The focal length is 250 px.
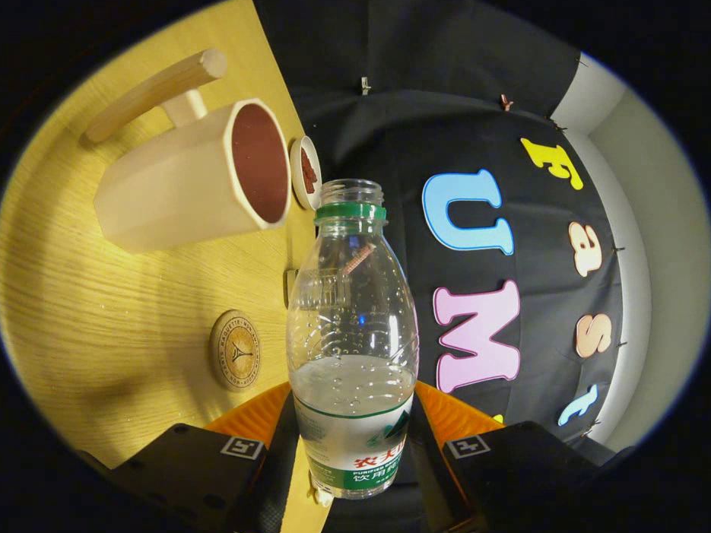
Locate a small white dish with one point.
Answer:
[306, 172]

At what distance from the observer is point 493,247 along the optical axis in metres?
0.694

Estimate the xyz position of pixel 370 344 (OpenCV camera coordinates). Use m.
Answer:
(0.006, 0.033, 0.087)

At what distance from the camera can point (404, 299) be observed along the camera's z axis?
98mm

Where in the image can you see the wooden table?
(90,322)

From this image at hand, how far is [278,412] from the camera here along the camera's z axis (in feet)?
0.300

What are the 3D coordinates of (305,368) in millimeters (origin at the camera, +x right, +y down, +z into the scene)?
(-20, 46, 89)

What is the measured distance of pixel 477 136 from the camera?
812 mm

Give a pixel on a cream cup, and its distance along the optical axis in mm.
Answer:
(197, 177), 71 mm

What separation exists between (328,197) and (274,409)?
0.112 meters

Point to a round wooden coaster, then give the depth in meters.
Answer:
[236,349], 0.216 meters

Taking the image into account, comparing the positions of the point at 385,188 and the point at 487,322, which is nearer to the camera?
the point at 487,322

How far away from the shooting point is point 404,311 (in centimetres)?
9.6

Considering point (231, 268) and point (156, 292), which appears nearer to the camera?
point (156, 292)

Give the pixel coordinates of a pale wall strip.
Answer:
(653, 245)

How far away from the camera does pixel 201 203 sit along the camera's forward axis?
7.9cm

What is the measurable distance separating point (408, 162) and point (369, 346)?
2.752ft

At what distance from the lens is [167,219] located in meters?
0.084

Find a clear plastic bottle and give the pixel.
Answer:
(353,329)

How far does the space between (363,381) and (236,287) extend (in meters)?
0.220

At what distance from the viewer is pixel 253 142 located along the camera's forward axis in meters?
0.117

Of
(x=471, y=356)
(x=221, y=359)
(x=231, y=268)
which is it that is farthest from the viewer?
(x=471, y=356)

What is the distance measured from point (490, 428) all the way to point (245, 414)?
0.106 meters
